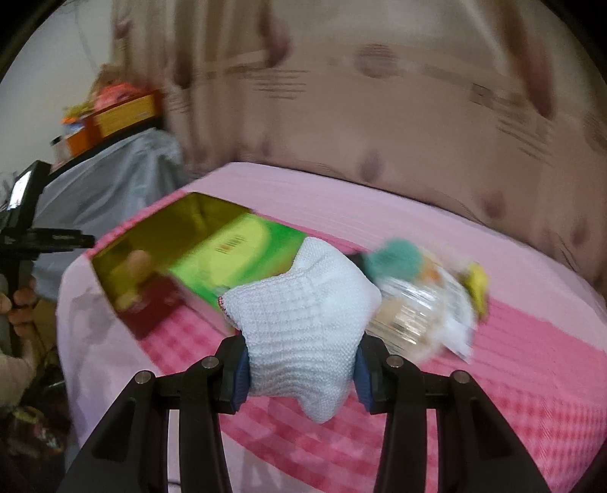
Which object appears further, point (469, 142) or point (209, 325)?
point (469, 142)

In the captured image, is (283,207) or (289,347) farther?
(283,207)

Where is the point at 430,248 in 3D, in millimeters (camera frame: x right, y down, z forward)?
(204, -14, 338)

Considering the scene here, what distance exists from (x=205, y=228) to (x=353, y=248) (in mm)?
254

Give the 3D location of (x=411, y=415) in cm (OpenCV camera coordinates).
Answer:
(3.1, 4.5, 5.0)

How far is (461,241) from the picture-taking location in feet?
1.147

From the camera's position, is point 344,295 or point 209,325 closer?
point 344,295

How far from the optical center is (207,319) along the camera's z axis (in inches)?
9.30

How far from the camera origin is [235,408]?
0.209 feet

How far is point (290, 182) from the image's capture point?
519 millimetres

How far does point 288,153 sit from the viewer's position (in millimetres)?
555

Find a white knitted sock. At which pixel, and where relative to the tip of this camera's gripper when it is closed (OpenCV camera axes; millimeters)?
(304,326), offset (-1, -6, -29)

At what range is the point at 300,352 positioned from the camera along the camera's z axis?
0.095 metres

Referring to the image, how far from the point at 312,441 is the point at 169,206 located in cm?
41.5

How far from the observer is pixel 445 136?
339mm

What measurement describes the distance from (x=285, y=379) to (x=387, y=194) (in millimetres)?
463

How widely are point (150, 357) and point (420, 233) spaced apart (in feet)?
1.437

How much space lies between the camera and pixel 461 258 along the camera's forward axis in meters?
0.318
